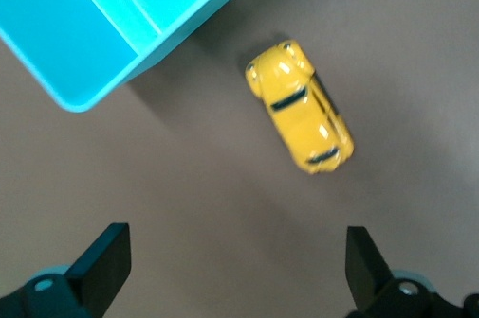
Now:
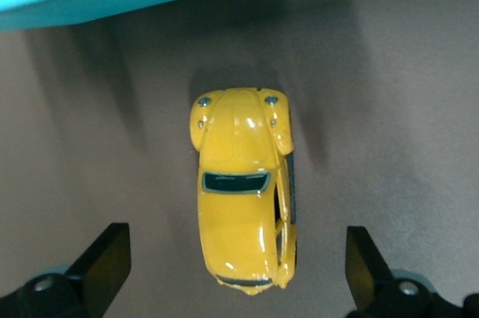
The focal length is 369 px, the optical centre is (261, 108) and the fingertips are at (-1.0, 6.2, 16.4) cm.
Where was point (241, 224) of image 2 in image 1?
[304, 123]
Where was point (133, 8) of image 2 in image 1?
[184, 38]
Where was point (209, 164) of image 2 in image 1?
[270, 99]
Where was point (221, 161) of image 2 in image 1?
[276, 93]
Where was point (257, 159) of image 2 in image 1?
[295, 82]
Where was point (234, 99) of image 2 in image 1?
[266, 57]
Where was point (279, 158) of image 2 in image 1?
[307, 76]
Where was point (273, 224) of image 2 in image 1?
[323, 116]
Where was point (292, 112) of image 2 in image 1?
[303, 47]
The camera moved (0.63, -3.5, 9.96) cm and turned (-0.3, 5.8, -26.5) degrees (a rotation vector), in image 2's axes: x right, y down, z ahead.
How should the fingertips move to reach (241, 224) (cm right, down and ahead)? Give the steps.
Same point in image 1: (304, 123)
Lens distortion: small
Corrected for the turn = (304, 123) rotated by (0.3, -5.8, 26.5) degrees = (257, 130)
Shift in y = 130 - 224 = -94 px
Pixels from centre = 130 - 108 = 22 px
Depth = (focal length × move down - pixels from centre × move ahead) / shift = (369 × (-3.5) - 22 × 9.96) / (-94) = (-1291.5 - 219.12) / (-94) = -1510.62 / (-94) = 16.1 cm
Right of the camera = (x - centre x) × depth / focal length = (241 - 261) × 16.1 / 369 = -0.9 cm
Down from the camera = (y - centre y) × depth / focal length = (224 - 108) × 16.1 / 369 = 5.1 cm
From the fingertips = (right, down, depth) - fingertips = (-0.9, 5.1, 16.1) - (-1.0, 6.2, 16.4) = (0.1, -1.1, -0.3) cm
Between the fingers? maybe
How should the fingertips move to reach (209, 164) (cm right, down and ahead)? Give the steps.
Same point in image 1: (270, 99)
Lens distortion: small
Corrected for the turn = (270, 99) rotated by (0.3, -5.8, 26.5) degrees = (237, 94)
Shift in y = 94 - 164 = -70 px
Pixels from centre = 94 - 108 = -14 px
Depth = (focal length × move down - pixels from centre × move ahead) / shift = (369 × (-3.5) - (-14) × 9.96) / (-70) = (-1291.5 - (-139.44)) / (-70) = -1152.06 / (-70) = 16.5 cm
Right of the camera = (x - centre x) × depth / focal length = (209 - 261) × 16.5 / 369 = -2.3 cm
Down from the camera = (y - centre y) × depth / focal length = (164 - 108) × 16.5 / 369 = 2.5 cm
From the fingertips = (right, down, depth) - fingertips = (-2.3, 2.5, 16.5) - (-1.0, 6.2, 16.4) = (-1.3, -3.7, 0.1) cm
Between the fingers? no
